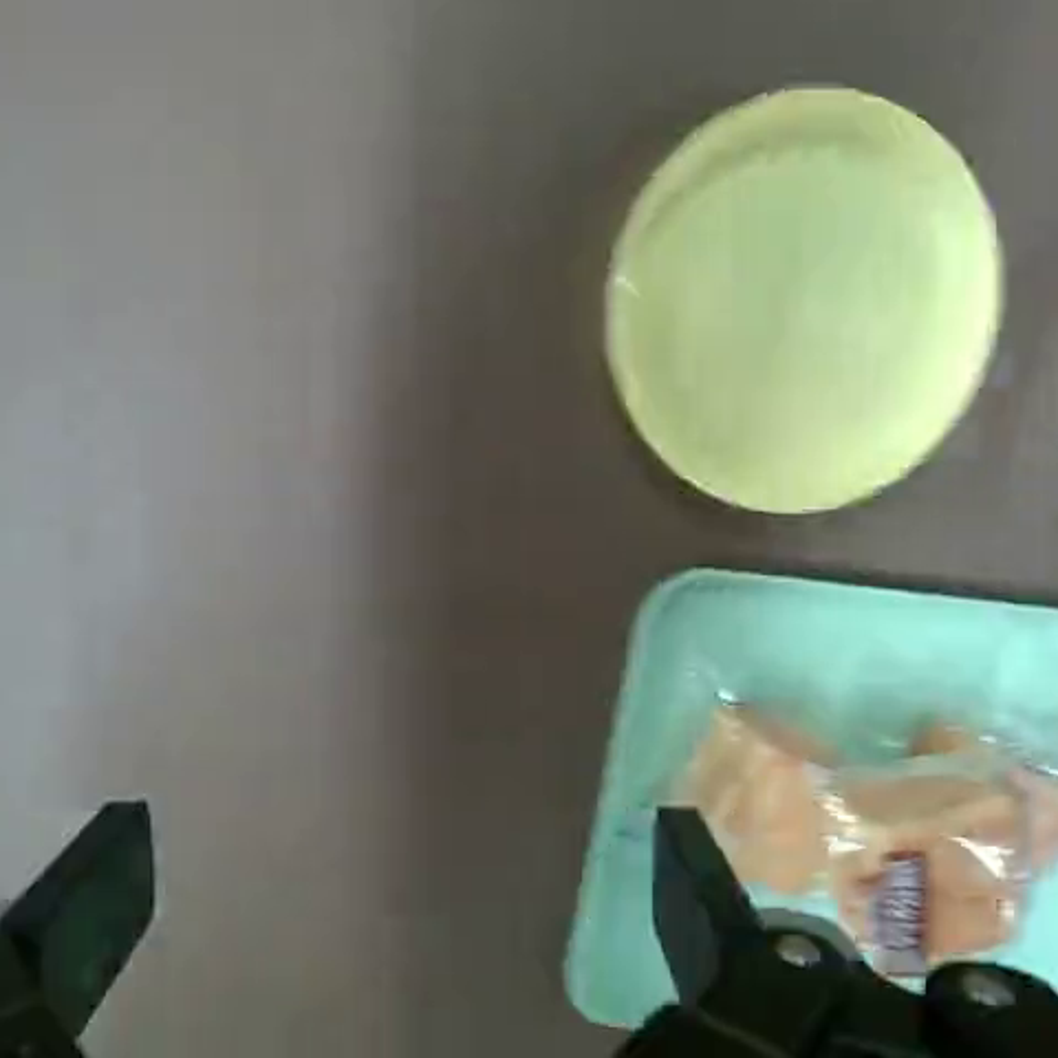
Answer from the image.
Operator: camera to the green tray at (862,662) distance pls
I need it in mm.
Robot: That's 446 millimetres.
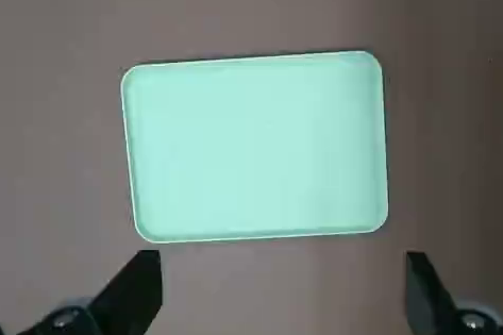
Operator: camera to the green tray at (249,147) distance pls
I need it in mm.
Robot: That's 617 millimetres.
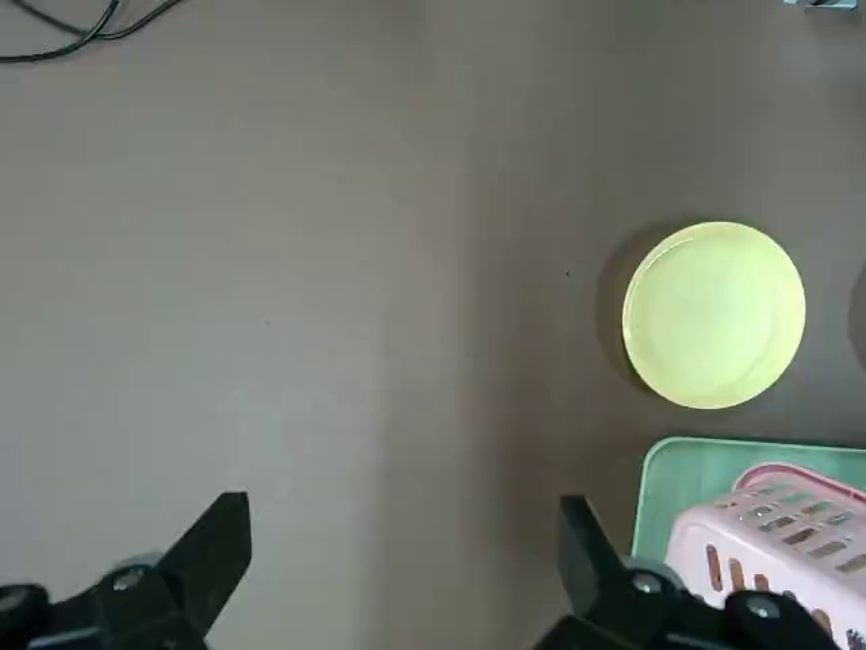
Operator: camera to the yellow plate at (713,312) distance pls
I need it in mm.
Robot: That's 527 millimetres.
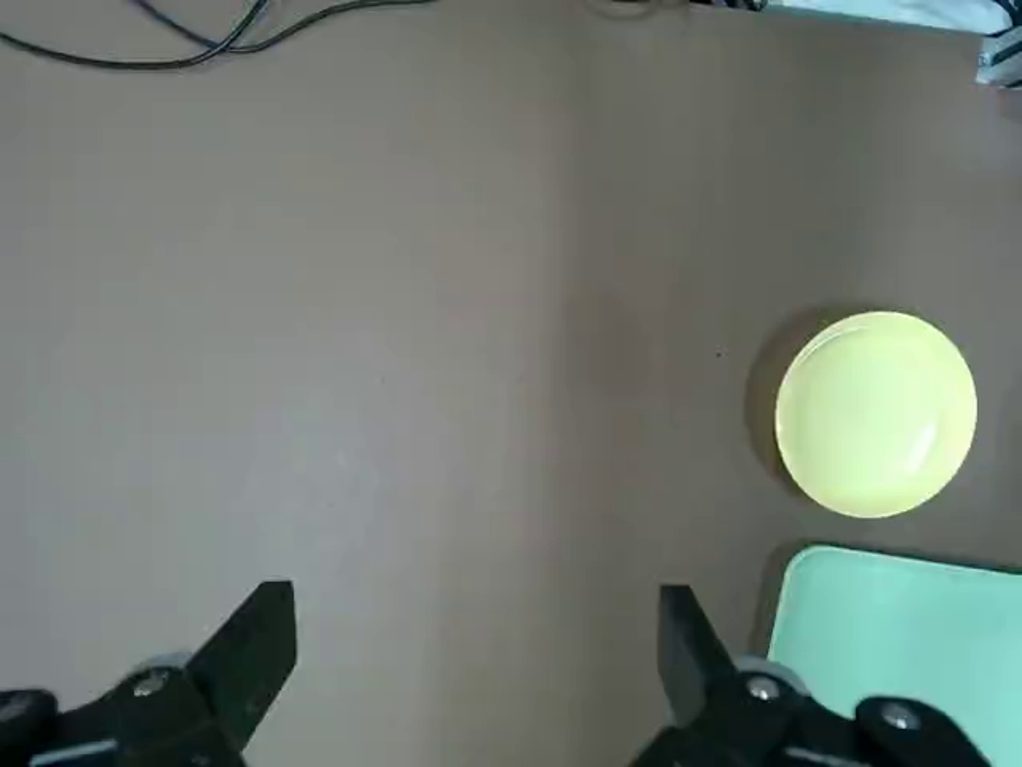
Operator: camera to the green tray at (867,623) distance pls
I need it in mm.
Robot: That's 580 millimetres.
